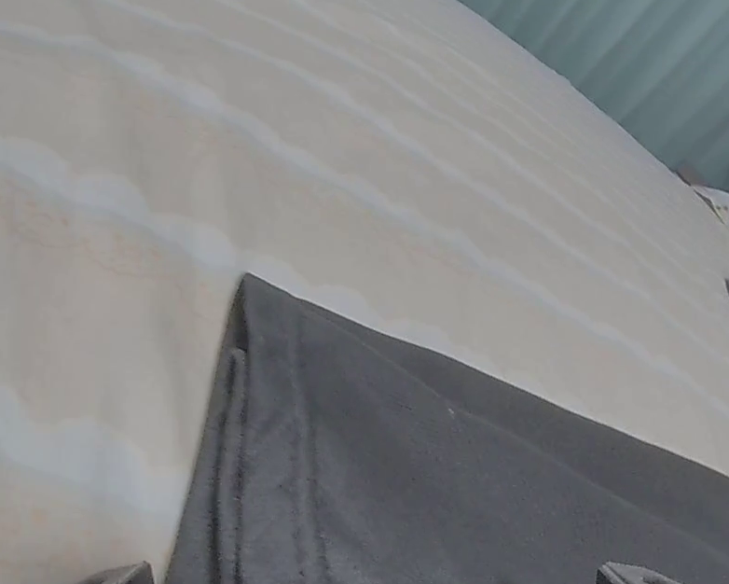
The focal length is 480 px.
Question: Where along the depth axis is the point at (16,91), counting from the camera?
Answer: 145 mm

Question: How far is the point at (433,52) from the point at (692,275)?
Answer: 394 mm

Question: depth of the point at (692,275)
Answer: 514 mm

Question: Estimate the distance from the camera to the point at (432,504).
Answer: 125 mm

